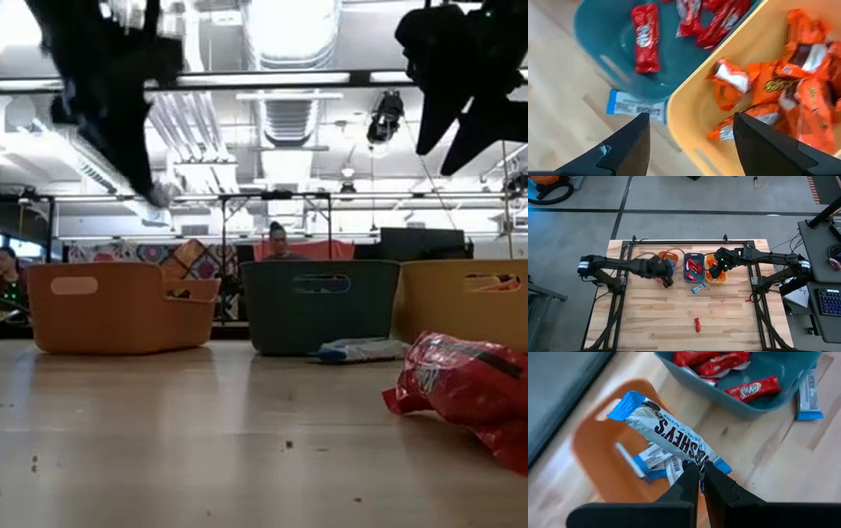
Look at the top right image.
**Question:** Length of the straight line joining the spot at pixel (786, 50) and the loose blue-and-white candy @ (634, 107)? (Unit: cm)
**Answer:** 19.0 centimeters

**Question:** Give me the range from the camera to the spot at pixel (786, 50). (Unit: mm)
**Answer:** 249 millimeters

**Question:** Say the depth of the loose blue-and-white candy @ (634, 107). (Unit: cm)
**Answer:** 28.9 centimeters

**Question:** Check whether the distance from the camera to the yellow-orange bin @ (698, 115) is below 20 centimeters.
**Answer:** no

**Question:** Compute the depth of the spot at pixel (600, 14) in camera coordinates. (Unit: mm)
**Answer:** 265 millimeters

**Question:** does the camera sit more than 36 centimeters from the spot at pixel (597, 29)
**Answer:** no

